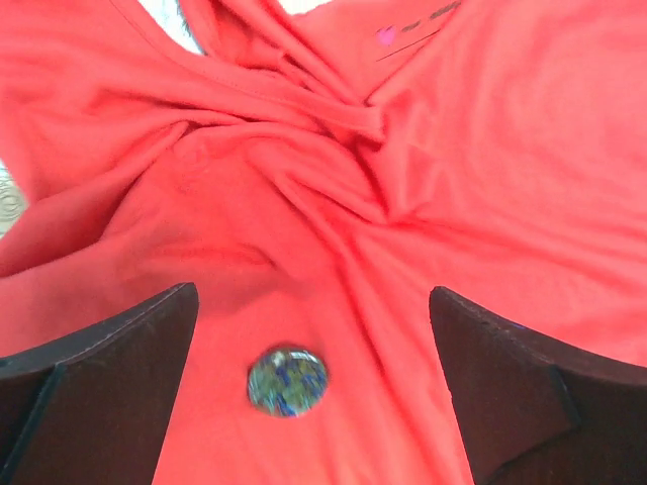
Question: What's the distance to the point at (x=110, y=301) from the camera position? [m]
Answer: 0.183 m

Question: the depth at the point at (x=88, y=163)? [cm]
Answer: 17.5 cm

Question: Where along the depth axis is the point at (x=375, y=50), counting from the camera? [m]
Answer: 0.208 m

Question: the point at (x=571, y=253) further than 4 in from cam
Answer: yes

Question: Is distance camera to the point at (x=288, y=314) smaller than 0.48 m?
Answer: yes

